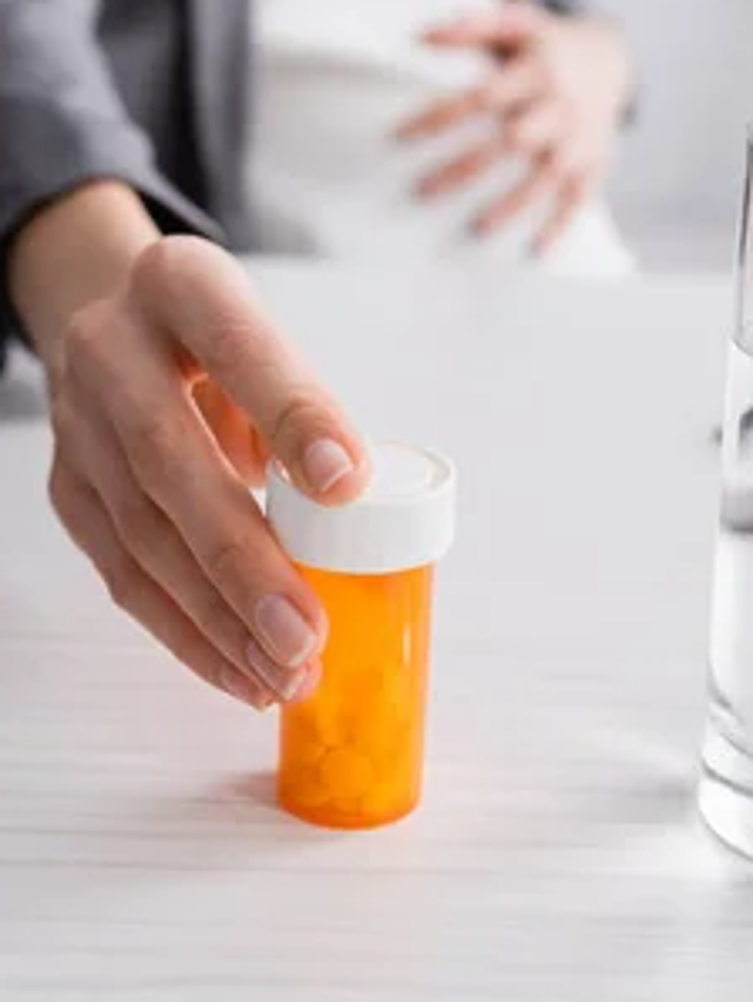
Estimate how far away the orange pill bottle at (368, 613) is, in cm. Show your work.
Edge pixels: (371, 450), (371, 830)
Physical size ~ 10.0 cm
Size in pixels = 830 - 450 = 380 px
Focal length ~ 1920 px
Depth = focal length * physical size / size in pixels = 1920 * 10.0 / 380 = 50.5 cm
